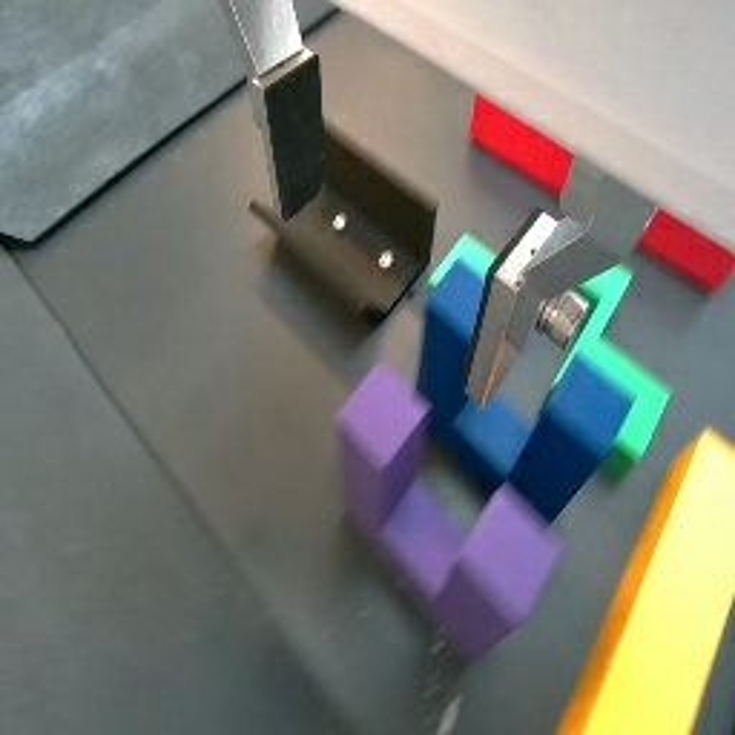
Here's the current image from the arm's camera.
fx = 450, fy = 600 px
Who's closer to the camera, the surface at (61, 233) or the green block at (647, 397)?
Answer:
the green block at (647, 397)
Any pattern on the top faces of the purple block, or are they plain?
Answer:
They're plain, with no visible pattern.
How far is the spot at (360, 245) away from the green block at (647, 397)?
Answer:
approximately 8.8 inches
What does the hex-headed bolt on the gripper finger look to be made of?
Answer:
It looks like shiny metal, probably steel.
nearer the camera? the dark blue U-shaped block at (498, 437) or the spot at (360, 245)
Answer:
the dark blue U-shaped block
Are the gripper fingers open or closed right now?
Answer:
The gripper fingers are open, with a clear gap between them.
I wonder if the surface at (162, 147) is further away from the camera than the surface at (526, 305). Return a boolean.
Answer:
true
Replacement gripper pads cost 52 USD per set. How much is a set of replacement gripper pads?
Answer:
A set costs 52 USD.
